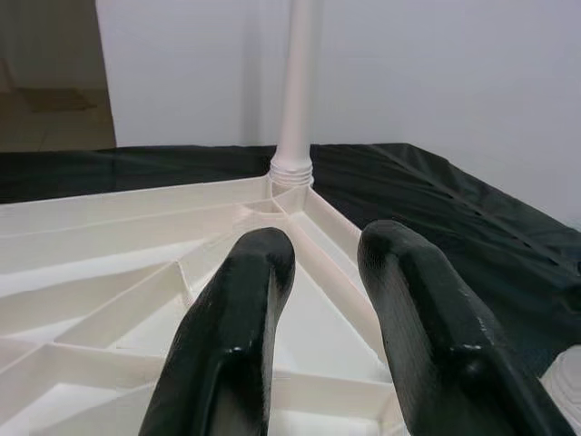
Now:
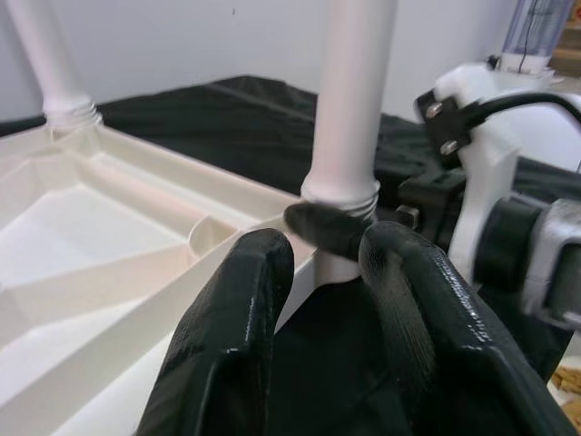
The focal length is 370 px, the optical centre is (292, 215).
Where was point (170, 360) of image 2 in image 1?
on the gripper
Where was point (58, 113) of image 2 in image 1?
[282, 170]
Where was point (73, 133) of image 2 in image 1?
[289, 191]
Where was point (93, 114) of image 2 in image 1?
[308, 177]
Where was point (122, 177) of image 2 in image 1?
[327, 246]
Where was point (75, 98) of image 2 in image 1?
[302, 160]
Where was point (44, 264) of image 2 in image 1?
hidden
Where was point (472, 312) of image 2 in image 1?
on the gripper
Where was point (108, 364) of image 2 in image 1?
out of view
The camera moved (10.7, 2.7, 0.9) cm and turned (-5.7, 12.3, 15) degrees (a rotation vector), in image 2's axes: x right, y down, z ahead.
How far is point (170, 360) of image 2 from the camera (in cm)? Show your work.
Match in image 1: it moves with the camera, so can't triangulate
Depth by eye: about 6.0 cm
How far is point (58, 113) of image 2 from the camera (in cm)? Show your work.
Match in image 1: (282, 170)
Lens distortion: small
Without the rotation = (282, 170) rotated by (5.7, -12.3, -15) degrees = (184, 145)
Disparity in x = 184 - 58 = 126 px
Pixels from centre = 184 - 292 = -108 px
Depth = (focal length * move right - pixels from centre * move ahead) / disparity = (370 * 10.7 - (-108) * 0.9) / 126 = (3959 - (-97.2)) / 126 = 4056.2 / 126 = 32.2 cm
